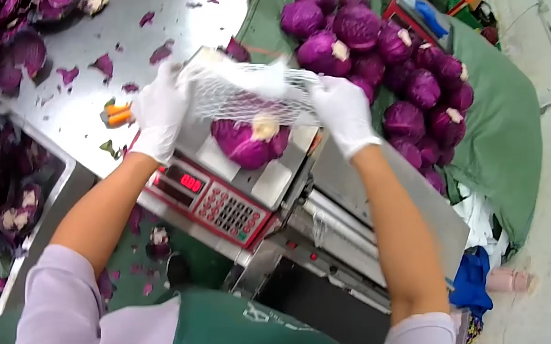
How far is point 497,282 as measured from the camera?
2.228 feet

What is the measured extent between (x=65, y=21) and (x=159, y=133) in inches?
20.41

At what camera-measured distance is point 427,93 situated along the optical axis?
2.144 ft

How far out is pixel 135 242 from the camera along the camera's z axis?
117.8 cm

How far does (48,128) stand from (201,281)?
102.6 centimetres

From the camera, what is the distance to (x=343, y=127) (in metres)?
0.360

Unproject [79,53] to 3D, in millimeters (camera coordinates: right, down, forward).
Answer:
(-446, -294, 528)

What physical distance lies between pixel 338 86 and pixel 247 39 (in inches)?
15.79

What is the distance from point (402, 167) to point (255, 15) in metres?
0.521

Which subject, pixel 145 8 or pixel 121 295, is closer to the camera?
pixel 145 8

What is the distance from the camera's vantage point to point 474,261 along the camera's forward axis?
0.719 metres

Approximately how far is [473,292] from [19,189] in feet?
4.617

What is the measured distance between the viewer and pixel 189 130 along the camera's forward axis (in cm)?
47.7

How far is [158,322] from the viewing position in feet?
0.784

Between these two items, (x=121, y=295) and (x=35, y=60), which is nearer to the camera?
(x=35, y=60)

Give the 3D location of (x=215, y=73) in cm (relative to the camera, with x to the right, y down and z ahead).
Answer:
(-8.0, -13.8, 38.3)

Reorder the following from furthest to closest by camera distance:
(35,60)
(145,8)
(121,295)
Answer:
(121,295) > (145,8) > (35,60)

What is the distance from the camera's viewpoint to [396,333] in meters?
0.275

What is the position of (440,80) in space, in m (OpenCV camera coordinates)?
(0.427, -0.242, 0.638)

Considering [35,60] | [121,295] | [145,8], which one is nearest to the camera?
[35,60]

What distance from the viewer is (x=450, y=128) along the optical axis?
0.663m

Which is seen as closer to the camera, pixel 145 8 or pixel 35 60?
pixel 35 60

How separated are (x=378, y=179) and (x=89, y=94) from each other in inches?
23.00
